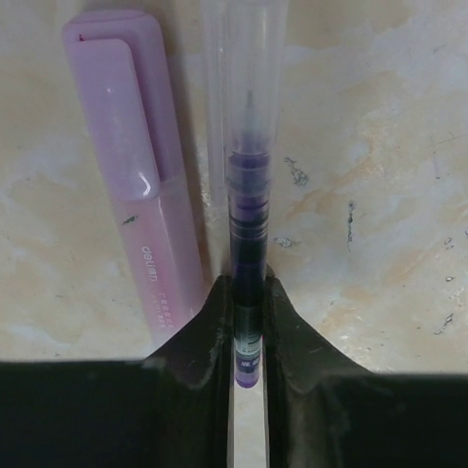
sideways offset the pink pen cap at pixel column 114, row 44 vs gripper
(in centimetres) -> Left 3.1 centimetres
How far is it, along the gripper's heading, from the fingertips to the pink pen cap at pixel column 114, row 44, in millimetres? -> 13 millimetres
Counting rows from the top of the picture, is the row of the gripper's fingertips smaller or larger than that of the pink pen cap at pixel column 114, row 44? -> Larger
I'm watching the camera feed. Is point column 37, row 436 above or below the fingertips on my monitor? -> Below
